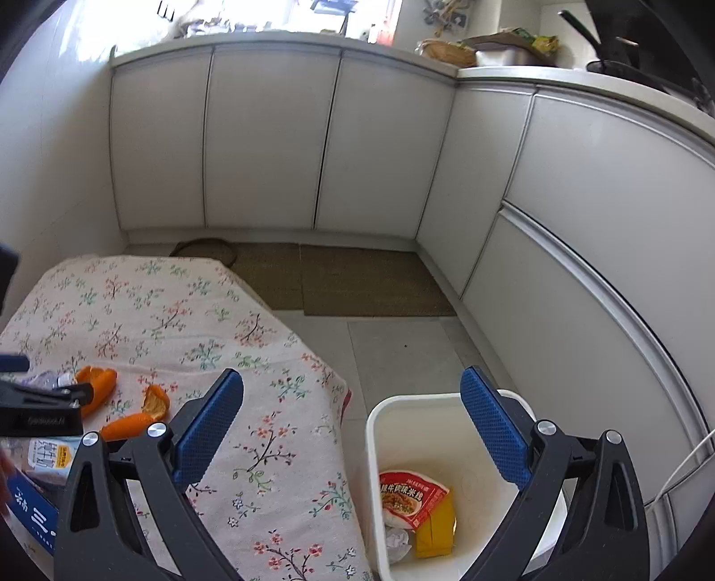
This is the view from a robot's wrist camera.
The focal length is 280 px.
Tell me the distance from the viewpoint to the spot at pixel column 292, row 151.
The spot at pixel column 292, row 151 appears at a camera distance of 776 mm.
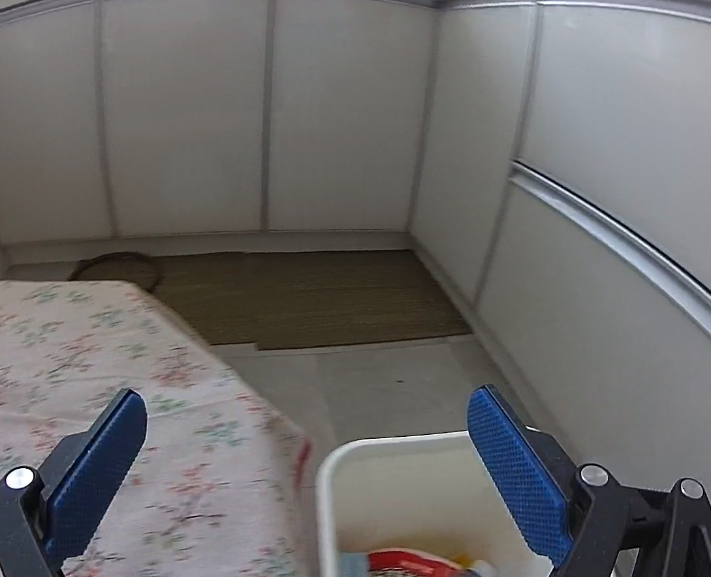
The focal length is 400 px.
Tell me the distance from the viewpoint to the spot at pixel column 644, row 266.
The spot at pixel column 644, row 266 appears at a camera distance of 409 mm.
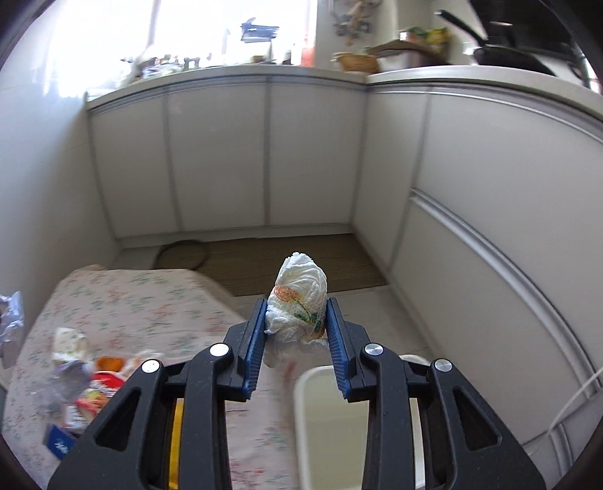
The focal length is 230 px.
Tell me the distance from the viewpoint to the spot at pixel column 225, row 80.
The spot at pixel column 225, row 80 appears at a camera distance of 659 mm.
